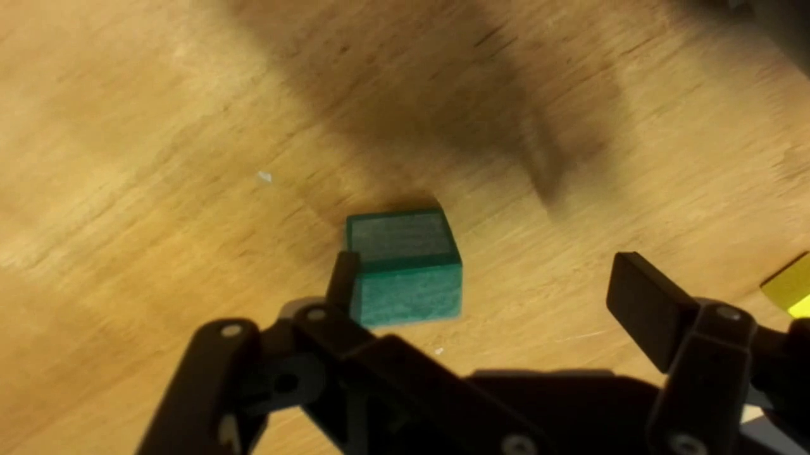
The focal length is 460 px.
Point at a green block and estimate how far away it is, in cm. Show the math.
Position in the image: (409, 294)
Endpoints: (397, 211), (409, 323)
Size in the image = √((409 - 397)² + (323 - 211)²) = 113 px
Actual size ≈ 4.4 cm
Distance = focal length × actual size / size in the image = 460 × 4.4 / 113 = 17.9 cm
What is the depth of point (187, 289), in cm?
19.8
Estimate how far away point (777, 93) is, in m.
0.18
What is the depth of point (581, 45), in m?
0.16
